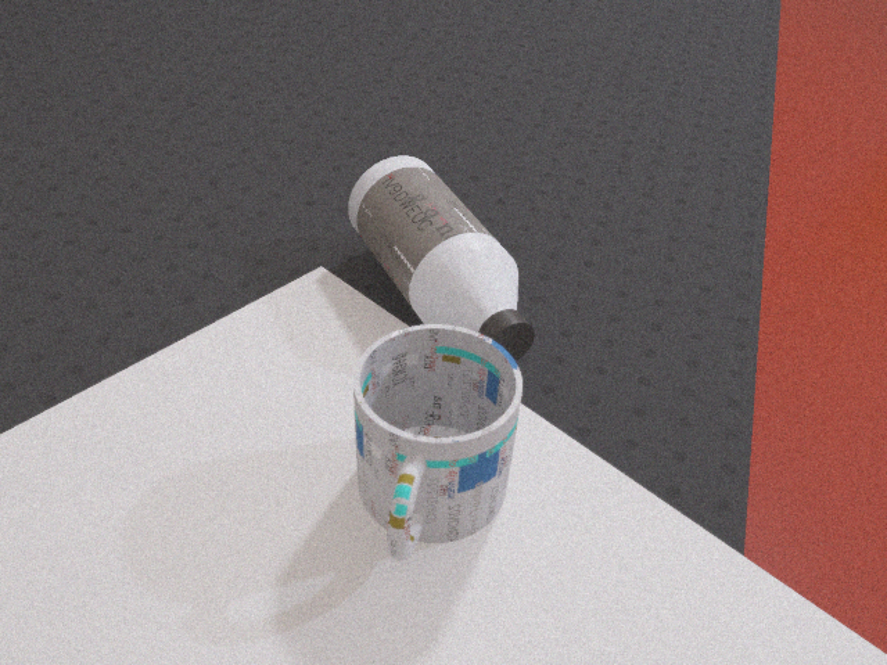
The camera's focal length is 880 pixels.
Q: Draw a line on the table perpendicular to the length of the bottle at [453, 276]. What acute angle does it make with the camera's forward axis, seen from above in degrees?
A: 63
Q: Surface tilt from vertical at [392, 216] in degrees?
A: 45
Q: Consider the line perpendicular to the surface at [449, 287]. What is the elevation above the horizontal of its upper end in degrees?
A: 35
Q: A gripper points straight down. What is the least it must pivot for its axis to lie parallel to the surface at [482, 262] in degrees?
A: 58
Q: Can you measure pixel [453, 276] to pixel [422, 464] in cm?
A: 14.6
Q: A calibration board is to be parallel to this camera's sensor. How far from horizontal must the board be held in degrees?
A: 49
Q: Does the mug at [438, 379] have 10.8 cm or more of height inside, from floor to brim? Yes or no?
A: no
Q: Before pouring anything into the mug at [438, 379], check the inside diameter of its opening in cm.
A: 7.2
